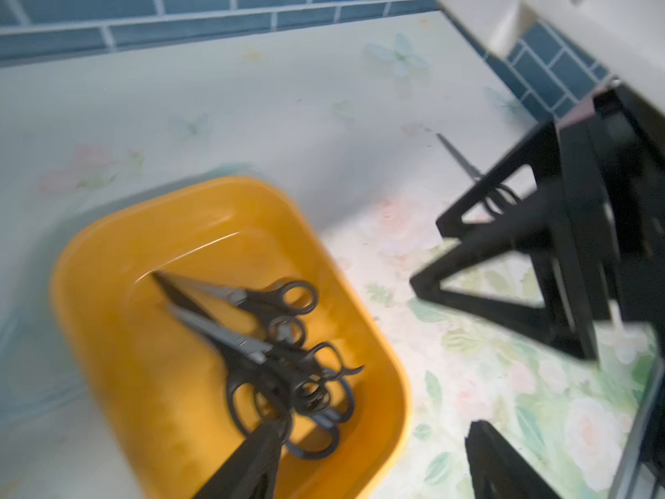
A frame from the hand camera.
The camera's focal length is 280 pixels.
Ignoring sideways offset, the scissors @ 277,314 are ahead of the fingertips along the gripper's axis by 13.8 cm.
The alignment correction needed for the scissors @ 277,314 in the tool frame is 8.5 cm left and 6.1 cm down.
